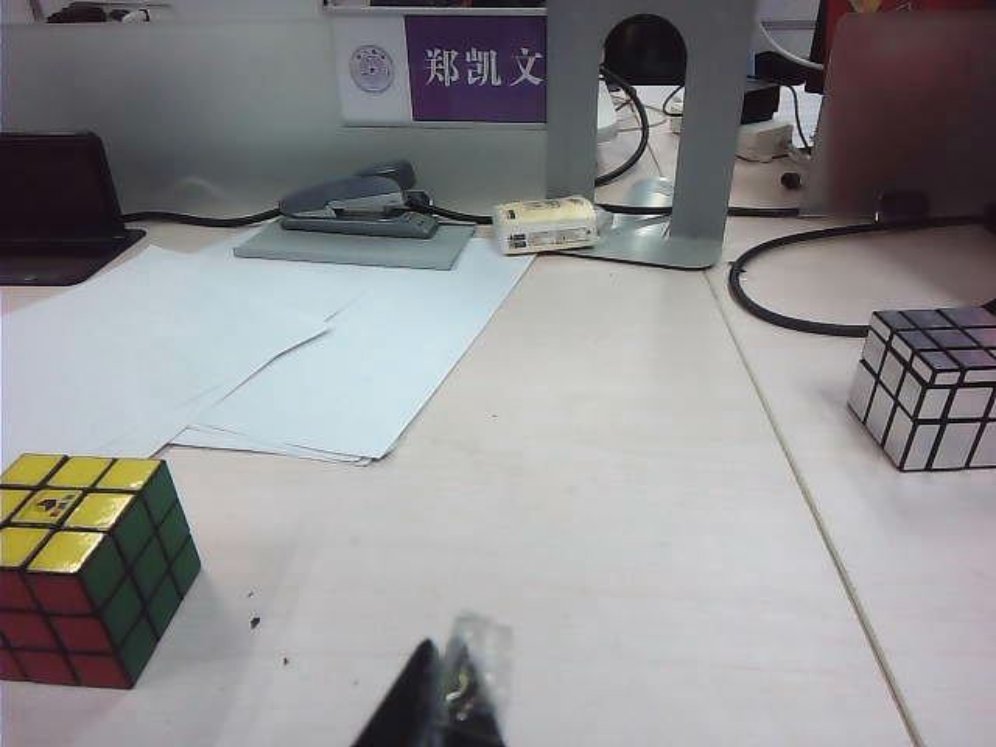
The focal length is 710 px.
how far is the cube at pixel <98, 553> off the gripper centerline, left or right?
A) 0.12 m left
B) 0.12 m right

A) 0.12 m left

Is the gripper going to be short of the cube at pixel <98, 553> even after moving 0.071 m in the direction it points?
A) No
B) Yes

B) Yes

